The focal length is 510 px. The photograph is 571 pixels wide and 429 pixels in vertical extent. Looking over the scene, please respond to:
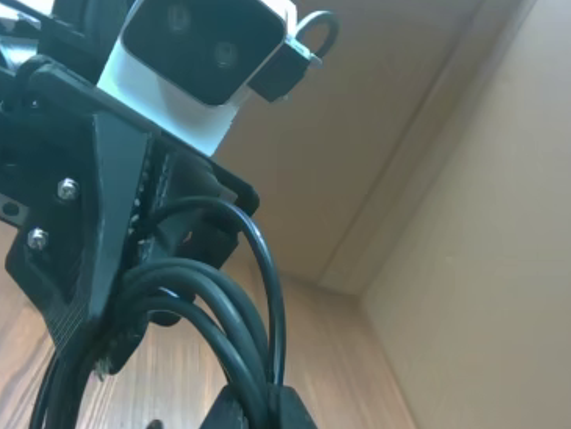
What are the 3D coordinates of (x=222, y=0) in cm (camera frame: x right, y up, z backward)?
(-2.0, 6.8, -16.1)

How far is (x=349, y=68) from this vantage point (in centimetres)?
95.1

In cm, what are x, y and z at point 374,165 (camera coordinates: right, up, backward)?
(17.8, 9.8, -103.3)

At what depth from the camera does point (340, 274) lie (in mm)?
1124

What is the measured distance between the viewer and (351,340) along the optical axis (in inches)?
39.52

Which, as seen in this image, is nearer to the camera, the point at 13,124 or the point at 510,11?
the point at 13,124

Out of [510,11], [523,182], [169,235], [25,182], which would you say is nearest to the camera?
[169,235]

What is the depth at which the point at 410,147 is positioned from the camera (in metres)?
1.028

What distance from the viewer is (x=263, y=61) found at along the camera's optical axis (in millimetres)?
175

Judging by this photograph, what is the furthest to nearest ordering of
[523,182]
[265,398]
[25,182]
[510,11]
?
[510,11]
[523,182]
[25,182]
[265,398]

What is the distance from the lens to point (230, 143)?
38.46 inches

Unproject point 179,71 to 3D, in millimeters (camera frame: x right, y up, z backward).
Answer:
(-37, 49, -175)

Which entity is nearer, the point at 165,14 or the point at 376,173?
the point at 165,14

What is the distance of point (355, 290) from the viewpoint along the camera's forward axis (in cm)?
114.5

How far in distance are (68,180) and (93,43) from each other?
10.5 cm

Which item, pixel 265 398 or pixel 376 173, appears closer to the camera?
pixel 265 398

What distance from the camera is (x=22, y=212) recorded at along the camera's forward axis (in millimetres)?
183

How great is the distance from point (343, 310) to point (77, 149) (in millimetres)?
966

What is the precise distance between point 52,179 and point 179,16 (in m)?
0.070

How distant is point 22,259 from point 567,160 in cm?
78.2

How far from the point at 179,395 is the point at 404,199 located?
2.026ft

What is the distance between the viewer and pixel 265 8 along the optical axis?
0.162 meters

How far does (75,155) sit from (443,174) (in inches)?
36.76
